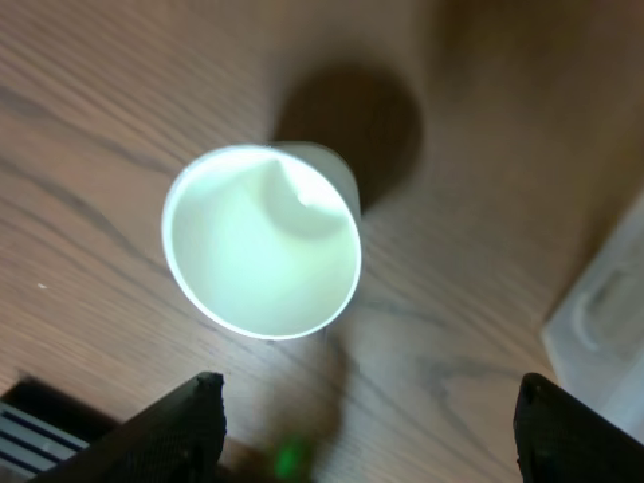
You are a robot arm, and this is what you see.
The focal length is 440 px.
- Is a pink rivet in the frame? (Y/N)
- N.
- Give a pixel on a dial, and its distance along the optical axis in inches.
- Not found.
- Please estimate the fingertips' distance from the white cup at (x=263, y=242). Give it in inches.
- ~5.8 inches.
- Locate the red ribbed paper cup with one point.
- Not in this picture.
